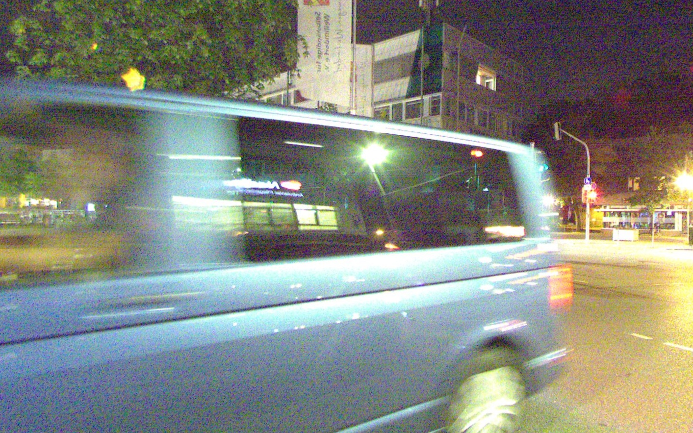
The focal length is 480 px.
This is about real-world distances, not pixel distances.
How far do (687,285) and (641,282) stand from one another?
915 mm

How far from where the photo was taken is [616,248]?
20835 mm

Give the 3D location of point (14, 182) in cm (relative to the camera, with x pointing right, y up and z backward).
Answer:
(-100, 10, -157)

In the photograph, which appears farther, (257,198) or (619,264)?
(619,264)

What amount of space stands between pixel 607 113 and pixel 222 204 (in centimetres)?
7494

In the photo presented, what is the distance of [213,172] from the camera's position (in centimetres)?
232

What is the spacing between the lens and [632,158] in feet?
139

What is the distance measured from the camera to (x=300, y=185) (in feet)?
6.95

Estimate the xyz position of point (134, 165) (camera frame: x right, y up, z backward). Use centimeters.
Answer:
(-75, 18, -179)

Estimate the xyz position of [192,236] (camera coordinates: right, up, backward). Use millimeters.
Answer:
(-631, -79, -2062)

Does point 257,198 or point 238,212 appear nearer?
point 257,198

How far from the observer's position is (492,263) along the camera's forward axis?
2.67 metres

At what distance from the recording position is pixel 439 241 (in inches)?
98.7

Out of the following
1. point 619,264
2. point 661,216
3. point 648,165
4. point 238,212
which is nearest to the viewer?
point 238,212

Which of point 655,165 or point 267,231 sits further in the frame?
point 655,165

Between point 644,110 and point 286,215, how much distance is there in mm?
76840

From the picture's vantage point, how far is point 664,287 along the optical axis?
379 inches

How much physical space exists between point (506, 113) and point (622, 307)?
40551mm

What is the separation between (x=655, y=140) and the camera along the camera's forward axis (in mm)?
39799

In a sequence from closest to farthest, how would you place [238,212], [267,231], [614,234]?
[267,231], [238,212], [614,234]

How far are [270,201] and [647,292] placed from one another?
953 cm

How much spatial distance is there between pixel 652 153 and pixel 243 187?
4852cm

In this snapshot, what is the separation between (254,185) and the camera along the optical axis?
2172 mm
